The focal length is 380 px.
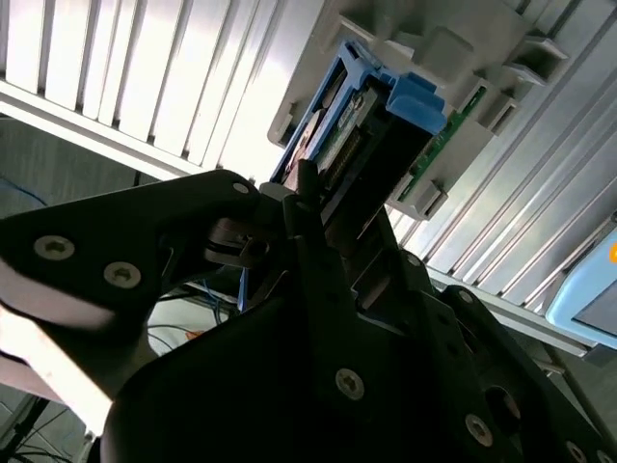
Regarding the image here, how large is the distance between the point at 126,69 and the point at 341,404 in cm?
41.9

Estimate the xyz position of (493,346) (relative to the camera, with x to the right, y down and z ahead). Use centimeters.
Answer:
(5.2, 3.3, 10.6)

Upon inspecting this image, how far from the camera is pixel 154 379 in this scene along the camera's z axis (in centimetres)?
6.0

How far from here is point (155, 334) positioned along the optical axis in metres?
1.508

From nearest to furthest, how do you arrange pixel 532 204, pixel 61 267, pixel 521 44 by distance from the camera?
1. pixel 61 267
2. pixel 521 44
3. pixel 532 204

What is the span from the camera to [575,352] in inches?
21.82

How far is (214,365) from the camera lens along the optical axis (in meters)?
0.067

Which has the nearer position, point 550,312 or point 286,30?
point 286,30

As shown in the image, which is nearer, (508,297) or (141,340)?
(141,340)

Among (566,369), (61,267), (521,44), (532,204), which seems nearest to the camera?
(61,267)

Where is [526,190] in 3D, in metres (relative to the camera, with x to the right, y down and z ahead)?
(0.249, -0.044, 0.429)

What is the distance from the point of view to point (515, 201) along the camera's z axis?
0.436 m

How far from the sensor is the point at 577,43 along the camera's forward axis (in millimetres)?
354

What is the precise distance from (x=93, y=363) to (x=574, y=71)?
0.457 meters

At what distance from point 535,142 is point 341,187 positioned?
36.3 cm

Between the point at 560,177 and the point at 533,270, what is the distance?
0.418ft

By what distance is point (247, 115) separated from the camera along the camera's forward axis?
0.402 metres

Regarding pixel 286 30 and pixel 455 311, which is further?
pixel 286 30

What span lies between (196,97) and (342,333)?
37.6cm

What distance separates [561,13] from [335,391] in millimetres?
422

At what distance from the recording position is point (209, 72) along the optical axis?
38.2cm

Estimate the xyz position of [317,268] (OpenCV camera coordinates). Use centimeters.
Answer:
(0.2, 0.9, 9.1)

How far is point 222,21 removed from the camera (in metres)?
0.359
